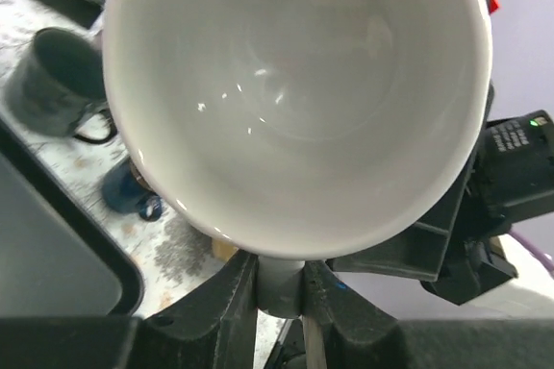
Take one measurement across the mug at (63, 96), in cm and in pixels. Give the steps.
Actual size ≈ 11.5 cm
Edges: (56, 136), (75, 35)
Size in the image = sqrt((75 - 56)^2 + (136 - 35)^2) = 103 px
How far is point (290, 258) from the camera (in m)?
0.114
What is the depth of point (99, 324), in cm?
3.4
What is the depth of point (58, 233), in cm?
39.8
